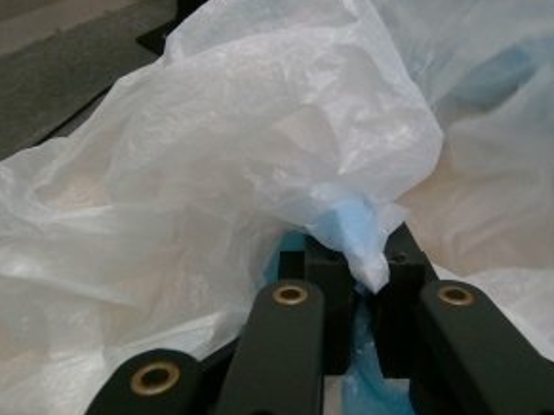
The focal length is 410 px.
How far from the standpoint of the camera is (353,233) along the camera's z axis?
3.36 inches

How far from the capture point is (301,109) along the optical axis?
3.85 inches

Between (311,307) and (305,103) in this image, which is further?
(305,103)

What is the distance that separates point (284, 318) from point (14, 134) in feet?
4.91

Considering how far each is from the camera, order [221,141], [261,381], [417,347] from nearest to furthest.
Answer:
[261,381]
[417,347]
[221,141]

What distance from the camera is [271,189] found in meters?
0.10

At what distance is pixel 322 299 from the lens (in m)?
0.07

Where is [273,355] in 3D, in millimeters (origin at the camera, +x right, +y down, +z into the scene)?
(0, 21, 60)

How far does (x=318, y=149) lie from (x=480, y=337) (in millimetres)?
52

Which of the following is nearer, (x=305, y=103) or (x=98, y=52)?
(x=305, y=103)

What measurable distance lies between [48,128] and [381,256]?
4.861 feet

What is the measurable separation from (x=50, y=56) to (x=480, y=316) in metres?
1.79

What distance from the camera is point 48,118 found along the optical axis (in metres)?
1.37

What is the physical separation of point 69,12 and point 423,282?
1998mm

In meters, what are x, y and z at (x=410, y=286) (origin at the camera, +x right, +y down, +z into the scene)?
(0.026, 0.016, 0.080)

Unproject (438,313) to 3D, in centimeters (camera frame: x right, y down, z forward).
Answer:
(2.8, 1.8, 6.8)

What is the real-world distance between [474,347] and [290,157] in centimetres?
5.6

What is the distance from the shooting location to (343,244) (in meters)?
0.09

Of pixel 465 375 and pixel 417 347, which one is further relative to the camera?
pixel 417 347

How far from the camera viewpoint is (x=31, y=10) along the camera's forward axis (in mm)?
1675

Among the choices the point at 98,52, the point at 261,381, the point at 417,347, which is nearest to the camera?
the point at 261,381

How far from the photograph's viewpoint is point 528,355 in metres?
0.06

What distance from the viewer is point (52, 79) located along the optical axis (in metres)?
1.47
